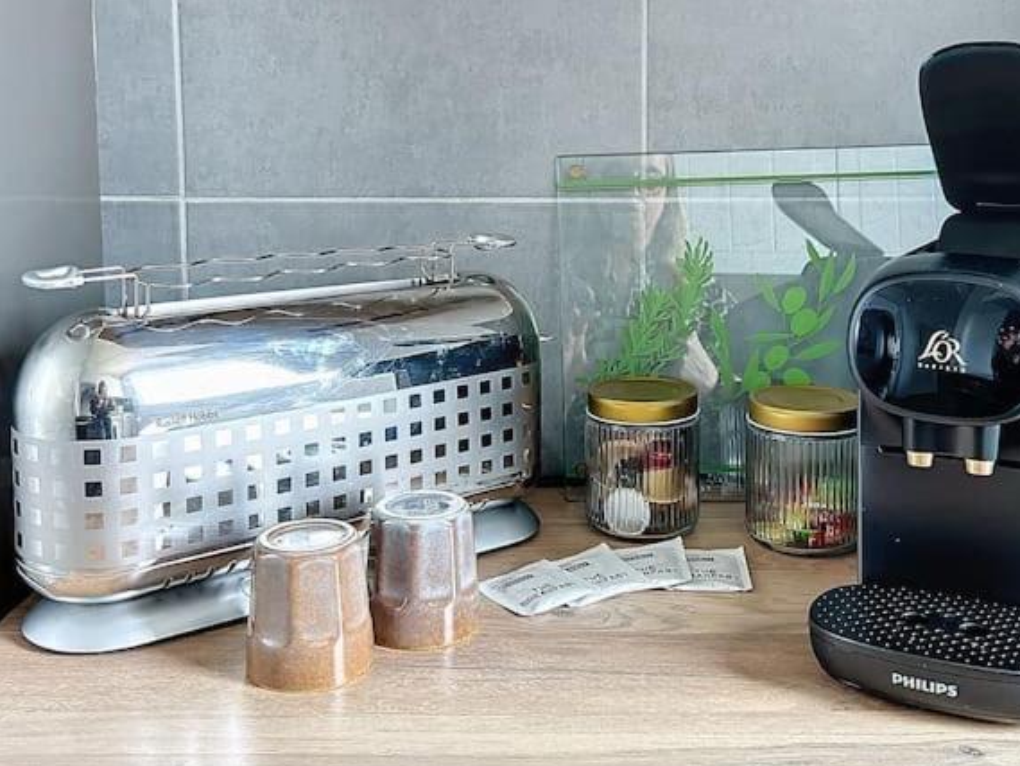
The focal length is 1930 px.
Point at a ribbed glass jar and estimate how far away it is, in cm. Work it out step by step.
Location: (802, 469)
Edges: (798, 386), (805, 555)
Size in the image = √((805 - 798)² + (555 - 386)²) = 169 px
Real size ≈ 11.4 cm
Distance = focal length · real size / size in the image = 1930 · 11.4 / 169 = 130.2 cm
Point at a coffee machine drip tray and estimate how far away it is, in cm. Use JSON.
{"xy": [949, 652], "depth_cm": 106.5}
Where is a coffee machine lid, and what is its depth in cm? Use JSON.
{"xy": [995, 130], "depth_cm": 113.4}
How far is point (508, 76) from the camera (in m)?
1.42
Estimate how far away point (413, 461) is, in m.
1.25
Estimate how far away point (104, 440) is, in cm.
112.9
